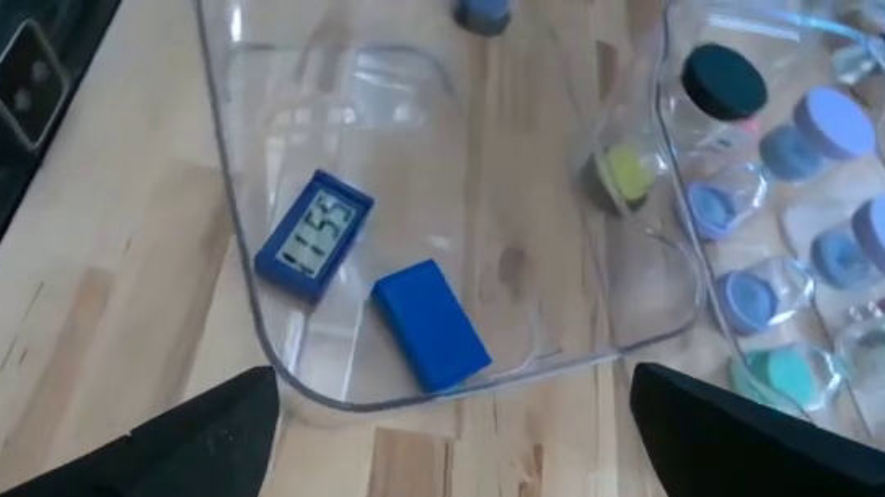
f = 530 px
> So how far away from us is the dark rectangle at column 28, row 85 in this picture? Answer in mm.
228 mm
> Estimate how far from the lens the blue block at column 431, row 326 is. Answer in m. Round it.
0.26 m
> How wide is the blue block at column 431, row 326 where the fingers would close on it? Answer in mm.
37 mm
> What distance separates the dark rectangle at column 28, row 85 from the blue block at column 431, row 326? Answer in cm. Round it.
21 cm
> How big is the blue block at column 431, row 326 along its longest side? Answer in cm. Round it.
6 cm
